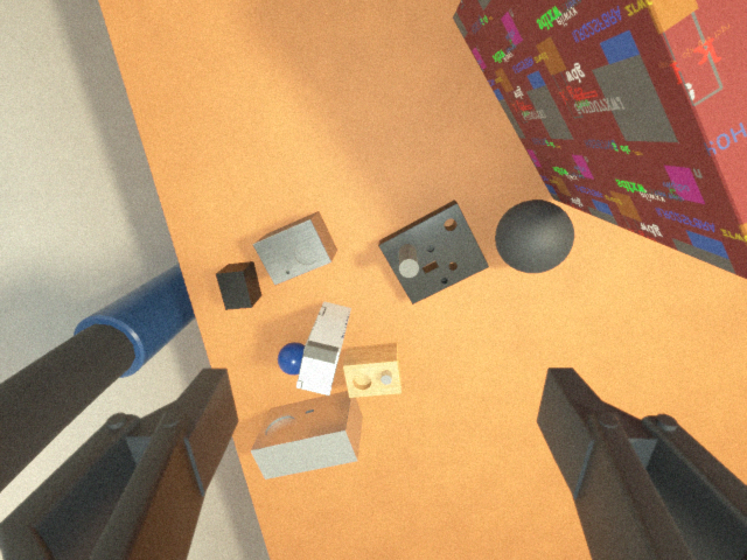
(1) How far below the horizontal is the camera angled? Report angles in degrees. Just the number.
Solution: 69
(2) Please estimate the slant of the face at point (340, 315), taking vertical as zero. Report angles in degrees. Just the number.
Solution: 0
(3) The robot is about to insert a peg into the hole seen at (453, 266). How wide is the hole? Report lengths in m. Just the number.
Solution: 0.010
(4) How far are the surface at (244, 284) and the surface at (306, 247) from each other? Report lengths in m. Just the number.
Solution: 0.086
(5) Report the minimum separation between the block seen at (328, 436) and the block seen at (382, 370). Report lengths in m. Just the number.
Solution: 0.019
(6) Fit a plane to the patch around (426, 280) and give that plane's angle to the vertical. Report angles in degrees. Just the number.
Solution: 90
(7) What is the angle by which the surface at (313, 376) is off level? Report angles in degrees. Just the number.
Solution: 0
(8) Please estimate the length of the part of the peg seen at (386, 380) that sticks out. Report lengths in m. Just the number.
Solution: 0.011
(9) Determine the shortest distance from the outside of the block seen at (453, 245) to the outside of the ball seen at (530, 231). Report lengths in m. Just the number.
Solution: 0.015
